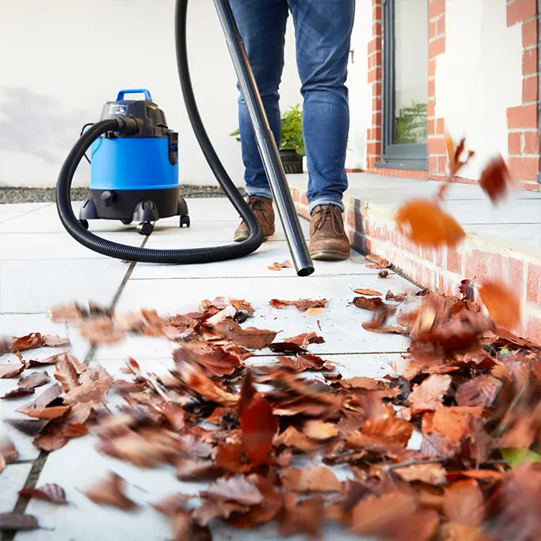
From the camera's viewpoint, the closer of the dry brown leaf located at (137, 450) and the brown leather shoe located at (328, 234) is the dry brown leaf.
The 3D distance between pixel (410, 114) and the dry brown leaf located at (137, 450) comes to 3.21m.
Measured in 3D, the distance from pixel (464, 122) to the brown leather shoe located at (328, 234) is 1.20m.
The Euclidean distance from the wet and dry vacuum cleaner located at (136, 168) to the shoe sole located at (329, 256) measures 0.85m.
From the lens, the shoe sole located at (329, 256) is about 2.71m away.
